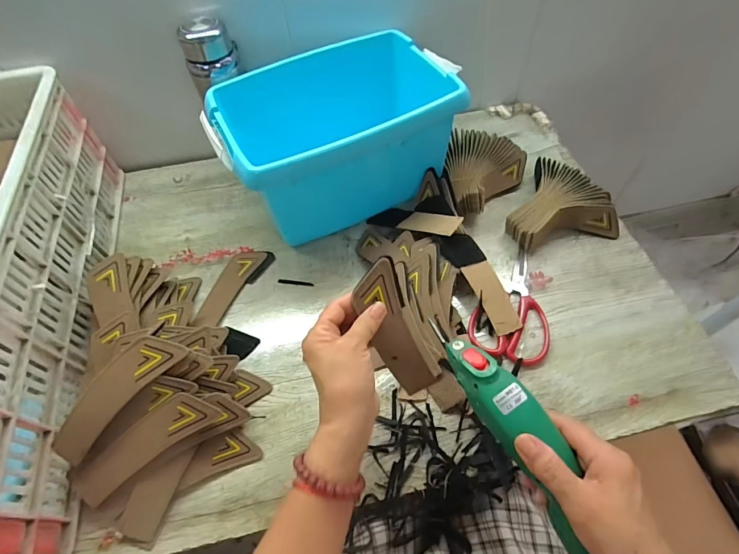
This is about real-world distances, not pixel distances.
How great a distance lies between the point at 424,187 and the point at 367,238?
0.384ft

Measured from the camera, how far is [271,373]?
0.492 metres

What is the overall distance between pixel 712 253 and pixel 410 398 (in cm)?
134.0

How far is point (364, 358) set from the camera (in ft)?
1.059

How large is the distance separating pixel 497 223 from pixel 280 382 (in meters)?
0.397

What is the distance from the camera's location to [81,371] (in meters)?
0.478

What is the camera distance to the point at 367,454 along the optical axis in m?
0.430

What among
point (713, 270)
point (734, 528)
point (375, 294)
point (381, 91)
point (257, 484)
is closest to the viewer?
point (375, 294)

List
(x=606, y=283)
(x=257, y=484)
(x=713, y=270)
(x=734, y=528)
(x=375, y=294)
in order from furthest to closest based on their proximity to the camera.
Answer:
(x=713, y=270) → (x=734, y=528) → (x=606, y=283) → (x=257, y=484) → (x=375, y=294)

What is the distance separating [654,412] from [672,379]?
0.170 feet

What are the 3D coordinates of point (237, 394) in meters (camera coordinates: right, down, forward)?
(-0.154, 0.138, 0.462)

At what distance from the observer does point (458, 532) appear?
43.2 cm

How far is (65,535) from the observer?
399mm

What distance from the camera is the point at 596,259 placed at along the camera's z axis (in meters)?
0.567

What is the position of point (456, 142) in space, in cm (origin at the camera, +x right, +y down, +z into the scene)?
(14.4, -22.3, 65.1)

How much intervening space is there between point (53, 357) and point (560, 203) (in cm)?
66.9

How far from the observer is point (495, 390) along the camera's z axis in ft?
1.023

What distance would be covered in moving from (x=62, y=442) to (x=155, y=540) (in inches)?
5.31

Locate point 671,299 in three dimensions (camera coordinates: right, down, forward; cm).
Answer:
(39.9, 3.0, 51.0)

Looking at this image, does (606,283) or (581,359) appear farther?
(606,283)

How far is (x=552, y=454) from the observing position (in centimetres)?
28.1

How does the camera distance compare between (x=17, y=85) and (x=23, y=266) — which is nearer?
(x=23, y=266)

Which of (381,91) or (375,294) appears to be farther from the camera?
(381,91)
